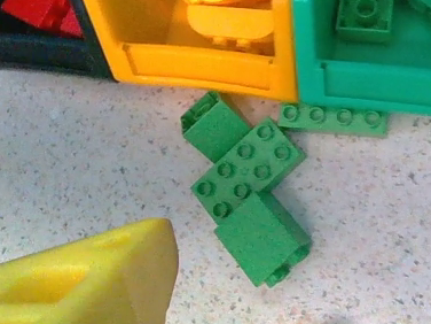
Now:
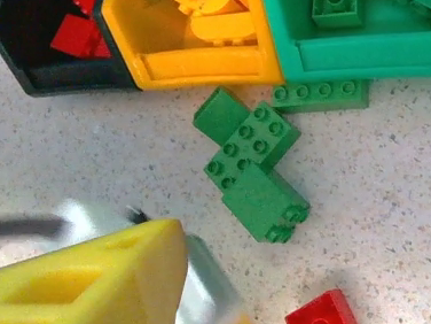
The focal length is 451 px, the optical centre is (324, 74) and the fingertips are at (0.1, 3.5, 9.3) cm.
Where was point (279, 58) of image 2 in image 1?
[298, 76]
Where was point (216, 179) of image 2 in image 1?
[204, 201]
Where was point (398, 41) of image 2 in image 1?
out of view
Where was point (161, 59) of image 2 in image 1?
[148, 52]
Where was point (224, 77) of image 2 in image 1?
[225, 85]
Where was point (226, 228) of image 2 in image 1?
[210, 253]
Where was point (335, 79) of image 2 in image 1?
[358, 108]
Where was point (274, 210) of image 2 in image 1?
[277, 252]
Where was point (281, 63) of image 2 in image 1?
[299, 82]
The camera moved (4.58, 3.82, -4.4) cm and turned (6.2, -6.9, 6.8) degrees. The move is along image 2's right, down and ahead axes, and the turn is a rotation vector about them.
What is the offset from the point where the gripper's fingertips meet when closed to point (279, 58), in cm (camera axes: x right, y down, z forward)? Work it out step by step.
Same point in image 1: (298, 76)
Lens distortion: small
With the camera's turn undone = (298, 76) rotated by (-6.2, 6.9, -6.8) degrees = (356, 125)
Disparity in x = 356 − 279 = 77 px
Pixels from centre = 356 − 324 = 32 px
Depth = (focal length × move right − pixels from centre × move ahead) ÷ disparity = (451 × 4.58 − 32 × (-4.4)) ÷ 77 = (2065.58 − (-140.8)) ÷ 77 = 2206.38 ÷ 77 = 28.7 cm
Right of the camera = (x − centre x) × depth ÷ focal length = (279 − 324) × 28.7 ÷ 451 = -2.9 cm
Down from the camera = (y − centre y) × depth ÷ focal length = (58 − 74) × 28.7 ÷ 451 = -1.0 cm
Offset = (right, down, depth) − fingertips = (-2.9, -1.0, 28.7) − (0.1, 3.5, 9.3) = (-3.0, -4.5, 19.4) cm
Is that point where the fingertips would close? no
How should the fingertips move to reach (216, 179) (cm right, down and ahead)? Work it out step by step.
Same point in image 1: (204, 201)
Lens distortion: small
With the camera's turn undone = (204, 201) rotated by (-6.2, 6.9, -6.8) degrees = (276, 262)
Disparity in y = 262 − 179 = 83 px
Pixels from centre = 262 − 74 = 188 px
Depth = (focal length × move down − pixels from centre × move ahead) ÷ disparity = (451 × 3.82 − 188 × (-4.4)) ÷ 83 = (1722.82 − (-827.2)) ÷ 83 = 2550.02 ÷ 83 = 30.7 cm
Right of the camera ≈ -7.5 cm
Down from the camera ≈ 7.2 cm
Offset = (right, down, depth) − fingertips = (-7.5, 7.2, 30.7) − (0.1, 3.5, 9.3) = (-7.6, 3.7, 21.4) cm
Is that point where the fingertips would close? no
